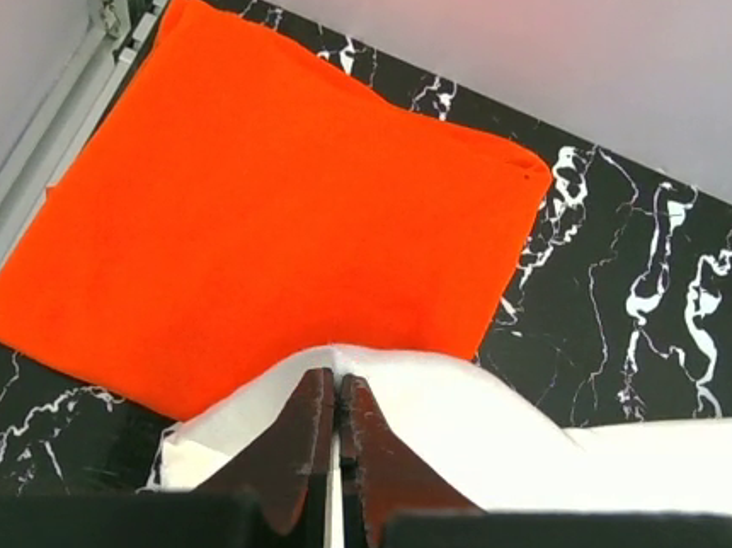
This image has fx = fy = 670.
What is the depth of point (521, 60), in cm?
39.0
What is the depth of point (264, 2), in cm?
41.3
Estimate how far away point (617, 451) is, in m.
0.36
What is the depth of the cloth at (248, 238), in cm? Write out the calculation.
Physical span ≈ 22.3 cm
Edges: (79, 160), (477, 345)
Span in the image = √((477 - 79)² + (345 - 160)²) = 439 px
Depth = focal length × physical span / span in the image = 670 × 22.3 / 439 = 34.0 cm
